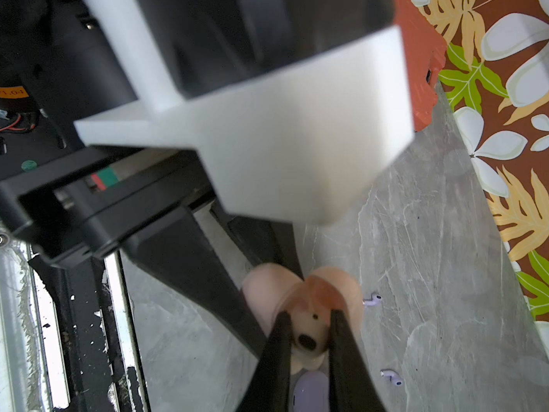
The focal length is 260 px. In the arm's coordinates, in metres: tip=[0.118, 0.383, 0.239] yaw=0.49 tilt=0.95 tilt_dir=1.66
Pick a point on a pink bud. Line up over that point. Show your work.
Pink bud: at (307, 339)
Spot straight below the gripper: (306, 327)
Offset right in the image: about -0.001 m
Offset up in the image: about -0.003 m
Image right, in the arm's axes = (cos(yaw), sin(yaw)) = (cos(0.49), sin(0.49)) = (0.882, 0.471)
Image up, in the arm's axes = (-sin(yaw), cos(yaw)) = (-0.471, 0.882)
Move = offset right * image right + offset up * image up = -0.001 * (0.882, 0.471) + (-0.003) * (-0.471, 0.882) = (0.001, -0.003) m
Target = tip + move = (0.118, 0.383) + (0.001, -0.003) = (0.119, 0.380) m
Distance to move = sqrt(0.001^2 + (-0.003)^2) = 0.003 m
Already lined up (within 0.02 m)? 0.003 < 0.02, so yes
